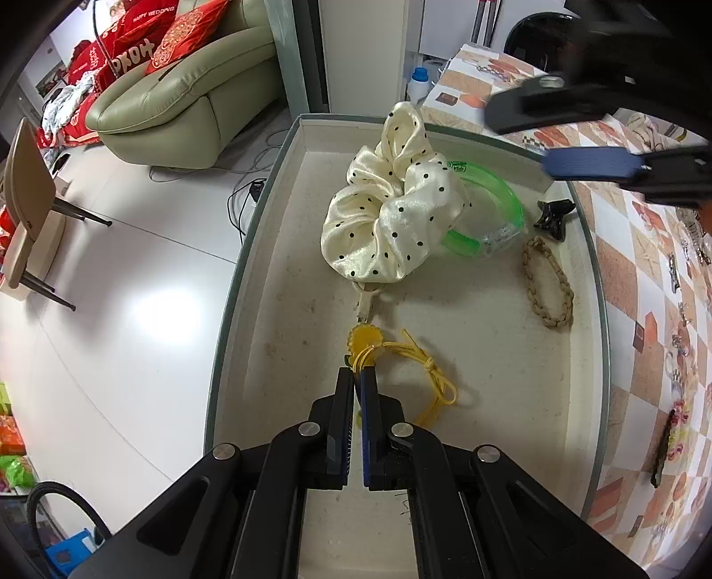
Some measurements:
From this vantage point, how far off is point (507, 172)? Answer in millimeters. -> 174 millimeters
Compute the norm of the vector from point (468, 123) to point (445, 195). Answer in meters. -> 0.171 meters
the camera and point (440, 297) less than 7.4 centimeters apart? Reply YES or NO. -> NO
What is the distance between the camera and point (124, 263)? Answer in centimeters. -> 80.1 centimeters
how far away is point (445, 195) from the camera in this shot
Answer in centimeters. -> 11.4 centimeters
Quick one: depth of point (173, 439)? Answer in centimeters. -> 62.9 centimeters
